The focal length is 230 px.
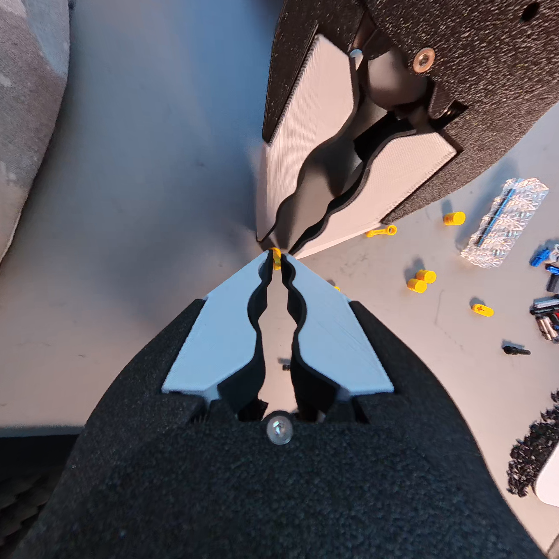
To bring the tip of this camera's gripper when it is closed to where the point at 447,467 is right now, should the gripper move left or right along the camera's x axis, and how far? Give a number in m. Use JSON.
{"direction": "right", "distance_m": 0.035}

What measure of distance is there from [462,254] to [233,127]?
0.645 feet

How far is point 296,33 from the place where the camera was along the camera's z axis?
80 mm

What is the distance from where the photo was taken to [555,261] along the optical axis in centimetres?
19.8

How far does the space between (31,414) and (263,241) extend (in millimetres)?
205

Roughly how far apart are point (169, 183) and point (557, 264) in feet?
1.034

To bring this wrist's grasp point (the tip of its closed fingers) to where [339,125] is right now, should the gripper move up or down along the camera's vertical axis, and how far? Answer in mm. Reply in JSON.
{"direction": "up", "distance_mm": 48}

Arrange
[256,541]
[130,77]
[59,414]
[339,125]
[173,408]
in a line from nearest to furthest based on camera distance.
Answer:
[256,541], [173,408], [339,125], [130,77], [59,414]

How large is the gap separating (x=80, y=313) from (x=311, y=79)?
19.1 cm

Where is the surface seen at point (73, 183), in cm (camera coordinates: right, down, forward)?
(-12.9, -6.0, 14.7)

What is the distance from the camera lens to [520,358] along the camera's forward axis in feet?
0.709

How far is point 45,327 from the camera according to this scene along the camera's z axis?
0.158 metres

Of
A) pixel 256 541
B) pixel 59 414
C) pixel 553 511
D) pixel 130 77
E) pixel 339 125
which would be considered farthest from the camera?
pixel 553 511

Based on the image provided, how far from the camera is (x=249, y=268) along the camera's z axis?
0.117 metres

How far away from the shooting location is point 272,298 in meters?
0.177

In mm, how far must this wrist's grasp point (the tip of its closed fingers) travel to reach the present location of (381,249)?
84

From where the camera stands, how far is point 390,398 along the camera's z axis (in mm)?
62

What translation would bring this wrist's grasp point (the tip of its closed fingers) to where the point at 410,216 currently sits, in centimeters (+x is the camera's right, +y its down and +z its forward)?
(10.0, -3.4, 2.7)

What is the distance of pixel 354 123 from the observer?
0.162m

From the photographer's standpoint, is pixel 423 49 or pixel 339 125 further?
pixel 339 125

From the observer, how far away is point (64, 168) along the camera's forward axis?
0.145 metres

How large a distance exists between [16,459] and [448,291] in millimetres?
338

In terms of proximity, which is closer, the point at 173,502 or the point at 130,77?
the point at 173,502

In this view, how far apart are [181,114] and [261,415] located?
0.737ft

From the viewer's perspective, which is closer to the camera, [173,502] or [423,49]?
[173,502]

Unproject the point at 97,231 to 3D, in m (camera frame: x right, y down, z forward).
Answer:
(-0.119, -0.032, 0.153)

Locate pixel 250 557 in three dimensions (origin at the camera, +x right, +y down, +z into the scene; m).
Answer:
(-0.004, 0.043, 0.036)
